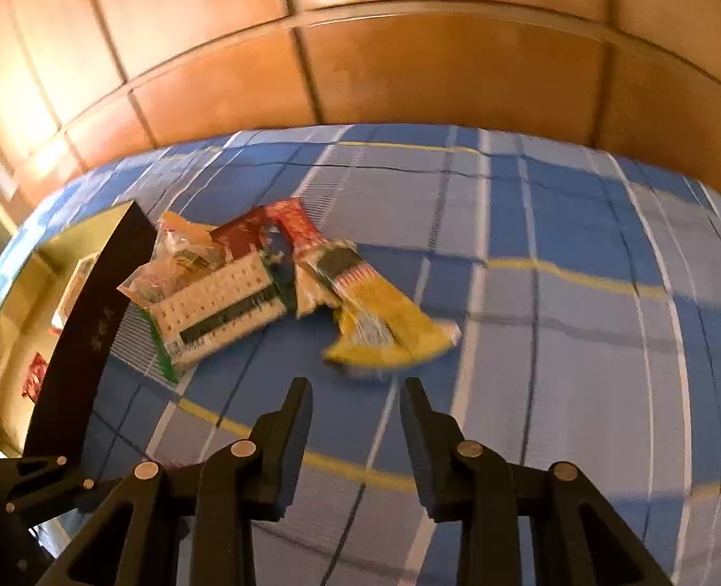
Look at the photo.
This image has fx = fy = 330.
* **distance from camera to the spot at pixel (514, 342):** 18 centimeters
* **distant one of the yellow packet seen at (390, 332), the cracker pack seen at (219, 311):** The cracker pack
* **depth at the spot at pixel (354, 520):** 14 centimeters
* **the spot at pixel (350, 579) depth estimate:** 11 centimeters
* **the spot at pixel (625, 257) depth (from camera):** 21 centimeters
* **lens-to-spot at pixel (146, 375) distance:** 20 centimeters
* **the spot at pixel (488, 492) camera range:** 6 centimeters
